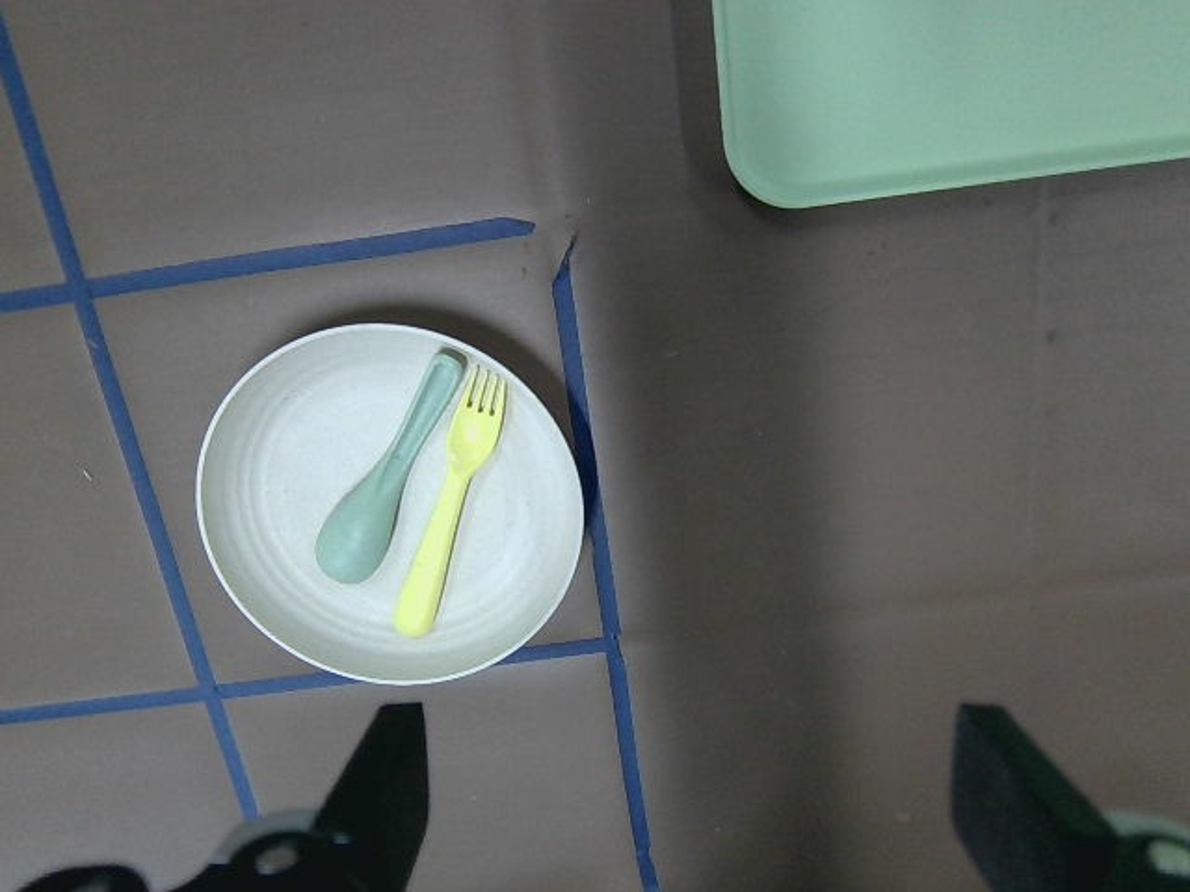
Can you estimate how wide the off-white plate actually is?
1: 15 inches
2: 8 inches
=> 2
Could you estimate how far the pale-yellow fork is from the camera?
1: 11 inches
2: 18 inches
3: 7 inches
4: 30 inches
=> 2
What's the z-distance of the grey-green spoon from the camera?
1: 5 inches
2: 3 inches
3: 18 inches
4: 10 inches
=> 3
